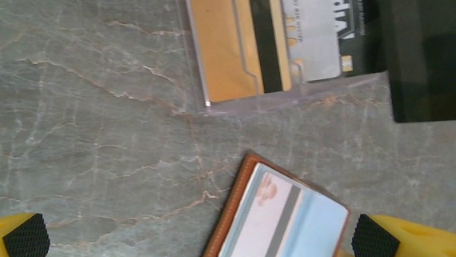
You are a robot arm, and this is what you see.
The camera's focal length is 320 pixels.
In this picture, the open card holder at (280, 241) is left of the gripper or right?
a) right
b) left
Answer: a
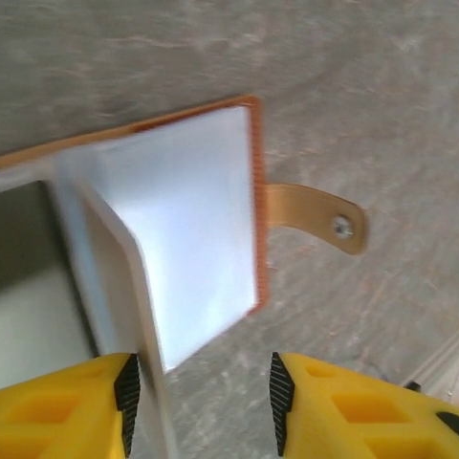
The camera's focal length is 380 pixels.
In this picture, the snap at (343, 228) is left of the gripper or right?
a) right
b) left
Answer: a
